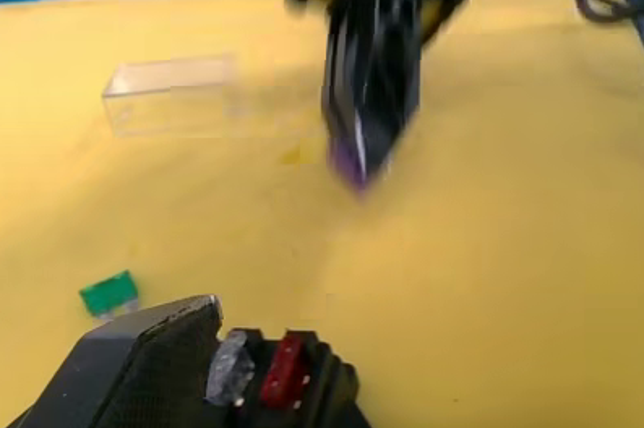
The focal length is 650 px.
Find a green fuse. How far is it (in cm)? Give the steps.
Location: (109, 299)
Opposite edges: (86, 308), (135, 288)
Span in the image = √((135 − 86)² + (308 − 288)²) = 53 px
Physical span ≈ 1.7 cm
Distance = focal length × physical span ÷ span in the image = 650 × 1.7 ÷ 53 = 20.8 cm
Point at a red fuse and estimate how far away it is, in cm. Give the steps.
Location: (286, 381)
Opposite edges: (276, 408), (301, 341)
Span in the image = √((301 − 276)² + (408 − 341)²) = 72 px
Physical span ≈ 1.7 cm
Distance = focal length × physical span ÷ span in the image = 650 × 1.7 ÷ 72 = 15.3 cm
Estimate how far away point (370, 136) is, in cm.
21.1
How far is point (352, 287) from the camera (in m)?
0.220
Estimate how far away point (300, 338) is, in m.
0.159
